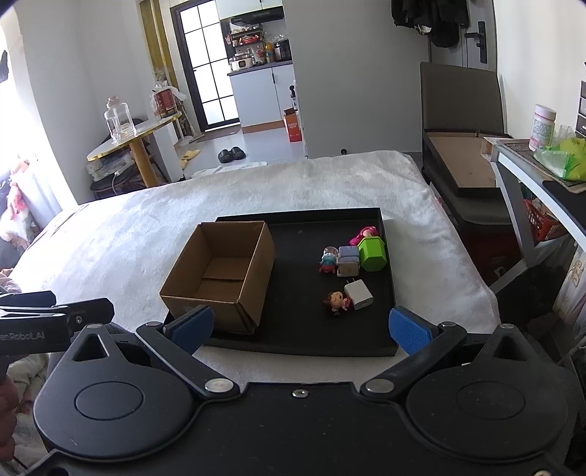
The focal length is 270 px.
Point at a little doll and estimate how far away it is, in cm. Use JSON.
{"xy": [335, 302], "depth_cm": 41.9}
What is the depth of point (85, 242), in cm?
76.1
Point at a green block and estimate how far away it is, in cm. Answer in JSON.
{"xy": [372, 253], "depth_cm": 46.1}
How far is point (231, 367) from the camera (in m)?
0.377
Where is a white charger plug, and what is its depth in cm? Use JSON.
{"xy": [360, 295], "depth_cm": 43.1}
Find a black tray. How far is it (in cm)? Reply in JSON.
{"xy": [293, 227], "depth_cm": 61.2}
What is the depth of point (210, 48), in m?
2.476
